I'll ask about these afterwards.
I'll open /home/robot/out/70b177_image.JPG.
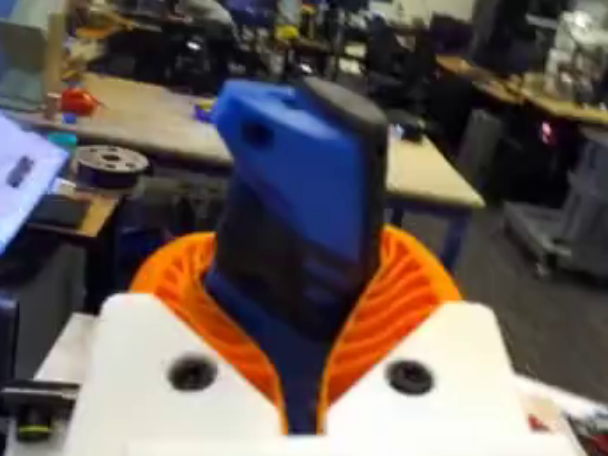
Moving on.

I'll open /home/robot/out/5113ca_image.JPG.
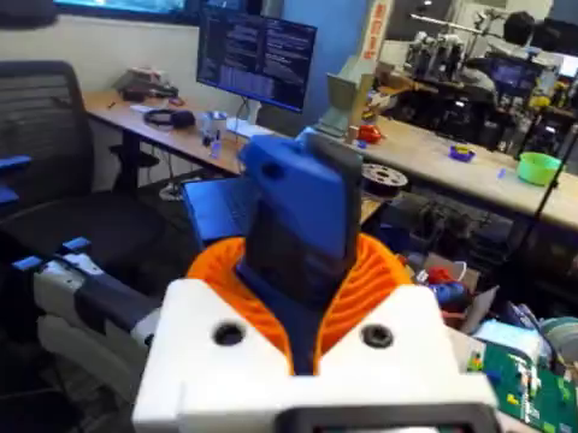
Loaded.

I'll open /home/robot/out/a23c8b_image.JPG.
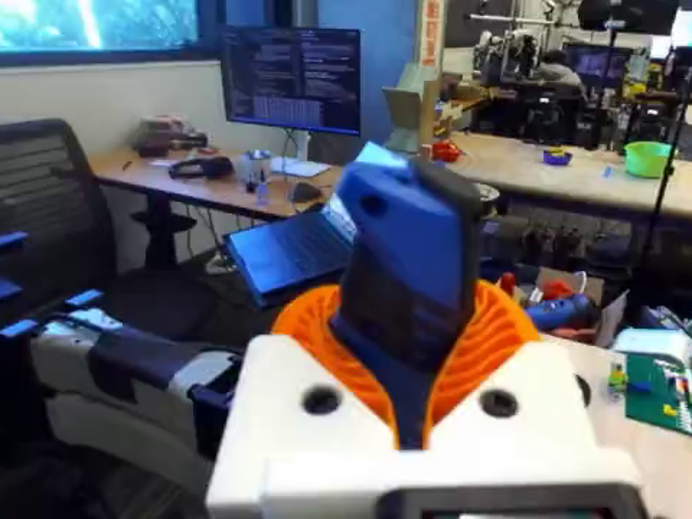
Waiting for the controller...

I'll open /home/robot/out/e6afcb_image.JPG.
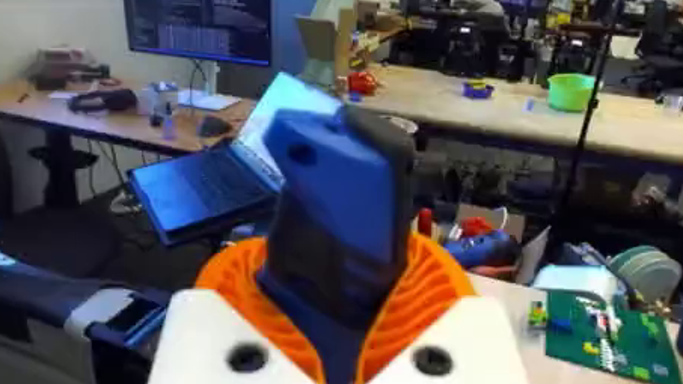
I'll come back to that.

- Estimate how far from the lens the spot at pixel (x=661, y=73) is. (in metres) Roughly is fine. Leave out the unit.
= 5.8
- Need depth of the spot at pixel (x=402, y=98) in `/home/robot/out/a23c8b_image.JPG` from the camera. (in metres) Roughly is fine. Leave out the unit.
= 2.3
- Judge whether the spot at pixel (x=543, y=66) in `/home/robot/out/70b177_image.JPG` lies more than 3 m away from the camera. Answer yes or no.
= Yes
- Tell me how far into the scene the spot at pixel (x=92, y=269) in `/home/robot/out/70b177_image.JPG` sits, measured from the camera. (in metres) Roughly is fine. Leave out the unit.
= 1.7
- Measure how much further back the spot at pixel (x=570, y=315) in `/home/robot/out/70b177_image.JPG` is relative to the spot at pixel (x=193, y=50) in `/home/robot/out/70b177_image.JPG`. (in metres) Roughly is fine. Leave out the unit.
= 0.5
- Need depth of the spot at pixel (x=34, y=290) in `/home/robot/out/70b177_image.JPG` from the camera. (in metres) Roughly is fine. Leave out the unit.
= 1.6
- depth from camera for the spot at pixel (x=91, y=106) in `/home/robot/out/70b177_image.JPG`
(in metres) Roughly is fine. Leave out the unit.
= 2.4
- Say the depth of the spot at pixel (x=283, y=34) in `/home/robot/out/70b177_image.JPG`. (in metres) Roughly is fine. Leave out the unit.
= 5.2
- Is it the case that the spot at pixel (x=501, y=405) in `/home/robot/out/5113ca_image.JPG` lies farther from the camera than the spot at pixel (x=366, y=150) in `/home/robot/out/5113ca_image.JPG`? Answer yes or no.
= No
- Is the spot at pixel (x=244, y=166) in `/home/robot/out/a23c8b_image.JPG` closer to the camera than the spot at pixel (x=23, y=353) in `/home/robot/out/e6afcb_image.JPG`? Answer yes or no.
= No
